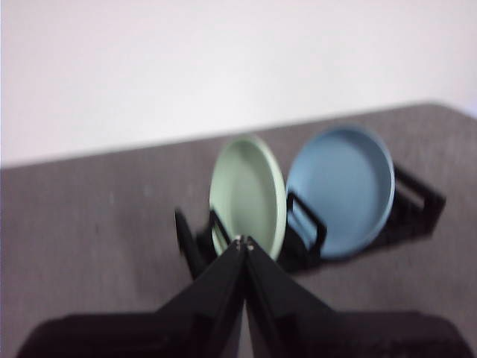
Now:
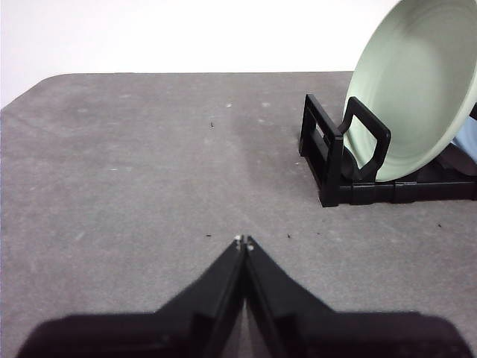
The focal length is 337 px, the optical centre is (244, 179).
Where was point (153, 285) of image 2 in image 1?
out of view
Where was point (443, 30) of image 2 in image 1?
[263, 168]
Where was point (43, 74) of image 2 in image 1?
out of view
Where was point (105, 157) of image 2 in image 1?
out of view
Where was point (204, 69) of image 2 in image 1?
[84, 150]
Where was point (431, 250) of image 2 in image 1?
hidden
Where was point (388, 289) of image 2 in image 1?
out of view
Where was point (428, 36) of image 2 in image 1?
[256, 168]
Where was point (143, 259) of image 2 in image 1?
out of view
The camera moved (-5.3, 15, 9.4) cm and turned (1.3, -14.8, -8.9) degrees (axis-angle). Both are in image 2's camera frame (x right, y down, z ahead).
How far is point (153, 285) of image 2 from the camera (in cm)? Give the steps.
Match in image 1: out of view, so can't triangulate
Depth by eye ≈ 25.6 cm
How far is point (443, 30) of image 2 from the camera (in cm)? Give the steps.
Match in image 1: (263, 168)
Lens distortion: small
Without the rotation = (263, 168) rotated by (-1.3, 14.8, 8.9) degrees = (354, 186)
Parallax in y = 186 − 30 = 156 px
Pixels from centre = 186 − 179 = 7 px
Depth = (focal length × move down − pixels from centre × move ahead) ÷ parallax = (337 × 15 − 7 × 9.4) ÷ 156 = (5055 − 65.8) ÷ 156 = 4989.2 ÷ 156 = 32.0 cm
